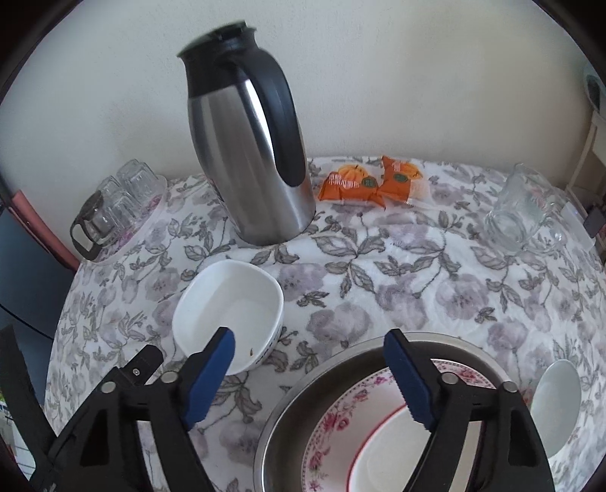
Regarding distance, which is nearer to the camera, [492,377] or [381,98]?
[492,377]

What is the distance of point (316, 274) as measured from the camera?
0.894 feet

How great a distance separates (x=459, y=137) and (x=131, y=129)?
2.404ft

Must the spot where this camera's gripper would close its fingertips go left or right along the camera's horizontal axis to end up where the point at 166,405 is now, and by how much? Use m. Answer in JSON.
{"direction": "left", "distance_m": 0.047}

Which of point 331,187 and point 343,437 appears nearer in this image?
point 343,437

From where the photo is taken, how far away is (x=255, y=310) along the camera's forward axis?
0.858 ft

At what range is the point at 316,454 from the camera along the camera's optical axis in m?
0.139

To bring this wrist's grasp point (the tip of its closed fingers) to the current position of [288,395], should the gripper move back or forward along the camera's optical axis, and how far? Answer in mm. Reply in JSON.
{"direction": "forward", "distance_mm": 32}

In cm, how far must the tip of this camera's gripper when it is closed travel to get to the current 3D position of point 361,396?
8.5

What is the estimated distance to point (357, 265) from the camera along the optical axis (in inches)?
10.66

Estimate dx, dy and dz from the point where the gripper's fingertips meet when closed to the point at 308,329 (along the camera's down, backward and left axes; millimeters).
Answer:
(31, -117, 0)

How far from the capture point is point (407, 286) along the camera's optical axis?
0.253 m

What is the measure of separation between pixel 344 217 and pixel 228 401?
27.7 centimetres

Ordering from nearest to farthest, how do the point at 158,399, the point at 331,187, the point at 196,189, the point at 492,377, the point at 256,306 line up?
the point at 158,399, the point at 492,377, the point at 256,306, the point at 331,187, the point at 196,189

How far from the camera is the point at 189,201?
16.15 inches

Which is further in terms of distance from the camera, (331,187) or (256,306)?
(331,187)

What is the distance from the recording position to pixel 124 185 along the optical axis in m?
0.349

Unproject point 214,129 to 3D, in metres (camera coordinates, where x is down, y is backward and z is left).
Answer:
(-0.134, -0.185, 0.090)

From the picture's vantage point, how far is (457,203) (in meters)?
0.308

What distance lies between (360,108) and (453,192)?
0.731ft

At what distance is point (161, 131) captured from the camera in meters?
0.380

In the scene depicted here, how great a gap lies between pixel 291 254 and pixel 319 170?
185mm

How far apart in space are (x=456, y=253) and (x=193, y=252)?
14.87 inches

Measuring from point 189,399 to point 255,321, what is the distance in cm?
19.5

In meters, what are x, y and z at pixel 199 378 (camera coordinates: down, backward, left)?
(0.041, -0.072, 0.039)

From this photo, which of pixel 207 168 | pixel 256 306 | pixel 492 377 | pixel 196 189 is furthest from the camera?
pixel 196 189

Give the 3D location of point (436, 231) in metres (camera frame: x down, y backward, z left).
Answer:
(-0.047, -0.271, -0.170)
